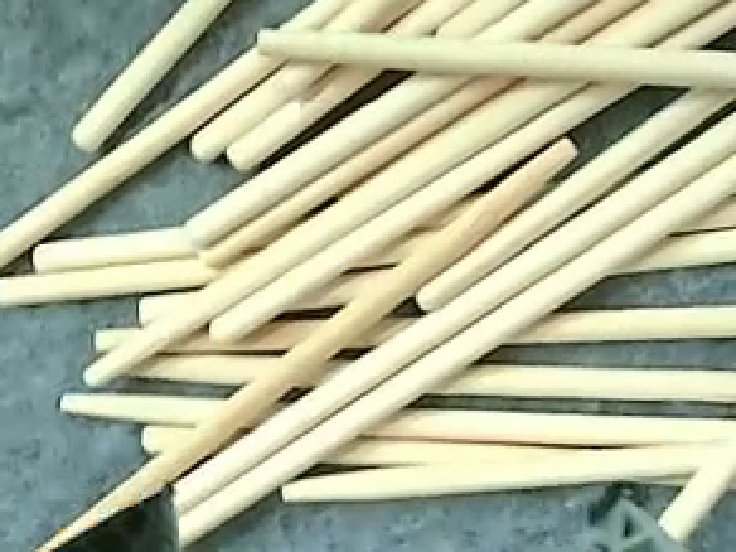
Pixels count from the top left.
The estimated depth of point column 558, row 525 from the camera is 221mm.
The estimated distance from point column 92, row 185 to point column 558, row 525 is 109mm.
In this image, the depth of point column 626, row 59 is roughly 191mm.
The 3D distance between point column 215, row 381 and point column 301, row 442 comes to 20mm.
